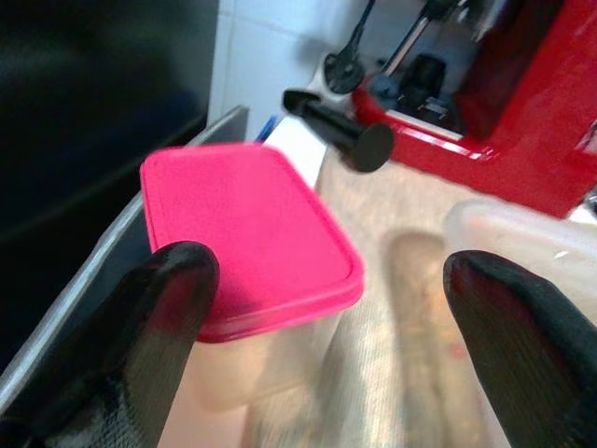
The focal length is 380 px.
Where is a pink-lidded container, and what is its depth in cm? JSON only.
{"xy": [237, 200], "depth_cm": 15.1}
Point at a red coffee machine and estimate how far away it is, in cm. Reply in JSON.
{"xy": [510, 135], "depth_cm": 34.5}
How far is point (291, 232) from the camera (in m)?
0.140
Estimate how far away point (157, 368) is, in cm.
6.8
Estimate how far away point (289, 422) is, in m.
0.148
